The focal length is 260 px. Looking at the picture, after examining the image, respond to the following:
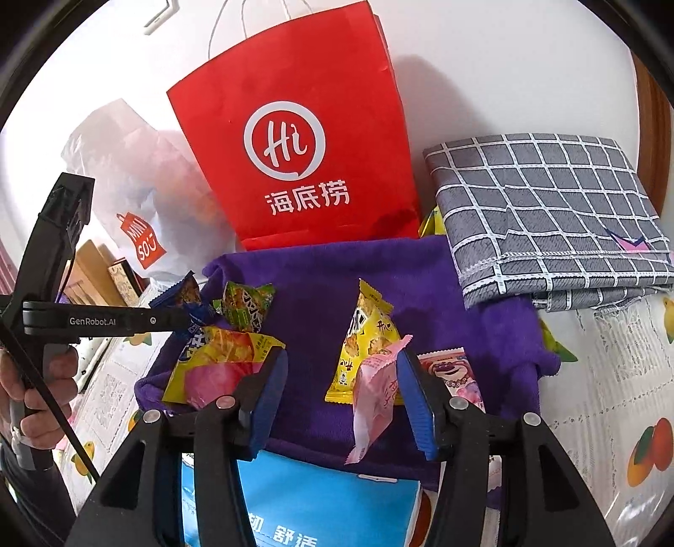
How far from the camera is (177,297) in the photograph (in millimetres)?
191

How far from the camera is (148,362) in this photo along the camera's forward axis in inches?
10.54

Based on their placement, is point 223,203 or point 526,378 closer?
point 526,378

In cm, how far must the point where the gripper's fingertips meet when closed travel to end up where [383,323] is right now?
4.7

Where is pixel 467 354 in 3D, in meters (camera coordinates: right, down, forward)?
(0.098, 0.053, 0.181)

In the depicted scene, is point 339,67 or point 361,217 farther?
point 361,217

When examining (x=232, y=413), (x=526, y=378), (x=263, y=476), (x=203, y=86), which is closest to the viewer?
(x=232, y=413)

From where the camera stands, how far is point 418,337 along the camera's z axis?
207mm

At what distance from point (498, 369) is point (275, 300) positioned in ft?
0.77

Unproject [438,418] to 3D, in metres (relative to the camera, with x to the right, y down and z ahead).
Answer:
(0.030, 0.041, 0.069)

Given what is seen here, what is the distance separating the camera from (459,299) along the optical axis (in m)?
0.21

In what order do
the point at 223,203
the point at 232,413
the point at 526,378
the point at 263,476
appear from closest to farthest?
the point at 232,413 < the point at 263,476 < the point at 526,378 < the point at 223,203

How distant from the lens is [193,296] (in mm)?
206

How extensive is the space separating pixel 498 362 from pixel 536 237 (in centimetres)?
11.6

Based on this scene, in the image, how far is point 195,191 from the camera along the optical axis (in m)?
0.30

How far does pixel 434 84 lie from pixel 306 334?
0.34m

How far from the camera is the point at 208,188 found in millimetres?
316

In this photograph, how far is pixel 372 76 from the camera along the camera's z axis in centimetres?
16.1

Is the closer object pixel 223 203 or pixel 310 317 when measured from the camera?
pixel 310 317

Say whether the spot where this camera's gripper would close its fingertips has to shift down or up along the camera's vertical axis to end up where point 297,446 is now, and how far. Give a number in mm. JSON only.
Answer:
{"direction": "down", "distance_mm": 63}

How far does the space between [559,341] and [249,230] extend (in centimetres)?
35.6

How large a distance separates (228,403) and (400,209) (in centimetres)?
23.3

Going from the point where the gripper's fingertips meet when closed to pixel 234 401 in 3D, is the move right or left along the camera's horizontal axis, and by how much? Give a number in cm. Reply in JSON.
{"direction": "left", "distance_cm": 3.6}

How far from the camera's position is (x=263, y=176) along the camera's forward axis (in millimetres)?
248

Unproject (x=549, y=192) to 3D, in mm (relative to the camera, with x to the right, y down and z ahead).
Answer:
(235, -107, 210)

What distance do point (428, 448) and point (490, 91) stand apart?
386 millimetres

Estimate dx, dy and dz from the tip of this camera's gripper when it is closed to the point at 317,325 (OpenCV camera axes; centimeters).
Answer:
(-2.4, 0.1, 11.5)
